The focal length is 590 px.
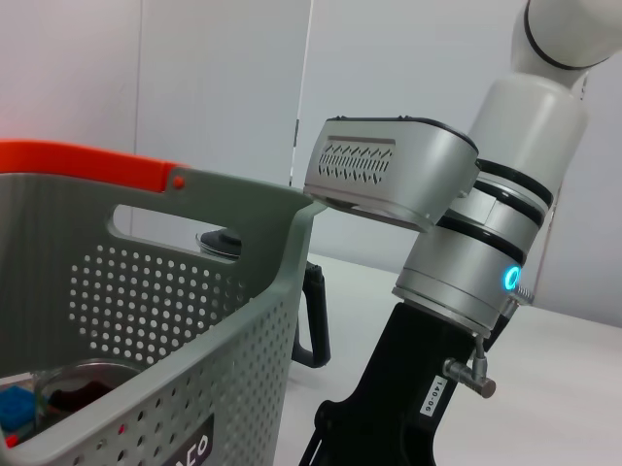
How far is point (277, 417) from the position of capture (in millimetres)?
380

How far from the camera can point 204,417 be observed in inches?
10.14

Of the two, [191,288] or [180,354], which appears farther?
[191,288]

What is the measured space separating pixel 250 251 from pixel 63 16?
0.25 metres

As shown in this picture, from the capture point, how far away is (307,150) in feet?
3.07

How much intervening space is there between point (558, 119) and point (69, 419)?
0.837ft

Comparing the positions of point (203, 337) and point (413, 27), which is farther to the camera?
point (413, 27)

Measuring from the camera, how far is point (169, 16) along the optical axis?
59.2 cm

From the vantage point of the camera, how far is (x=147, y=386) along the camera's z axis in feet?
0.65

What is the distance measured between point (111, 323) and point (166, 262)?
7.1 cm

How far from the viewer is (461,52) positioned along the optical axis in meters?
0.83

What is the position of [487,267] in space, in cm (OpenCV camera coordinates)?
(8.8, 1.5, 28.7)

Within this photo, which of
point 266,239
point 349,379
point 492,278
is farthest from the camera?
point 349,379

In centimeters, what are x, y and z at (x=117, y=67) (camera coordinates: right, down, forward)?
(-16.9, -15.3, 53.8)

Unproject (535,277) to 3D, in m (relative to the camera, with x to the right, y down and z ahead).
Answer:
(0.328, 0.057, 0.847)

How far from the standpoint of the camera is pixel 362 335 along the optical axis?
660mm

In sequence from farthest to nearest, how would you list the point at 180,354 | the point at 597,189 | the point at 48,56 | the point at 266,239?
the point at 597,189
the point at 48,56
the point at 266,239
the point at 180,354

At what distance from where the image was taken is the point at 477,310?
28.6cm

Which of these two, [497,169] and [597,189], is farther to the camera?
[597,189]

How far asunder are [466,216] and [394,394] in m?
0.10

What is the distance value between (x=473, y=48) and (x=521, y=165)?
0.59 m

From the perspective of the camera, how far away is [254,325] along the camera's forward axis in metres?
0.29

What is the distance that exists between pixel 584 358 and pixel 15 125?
620 mm
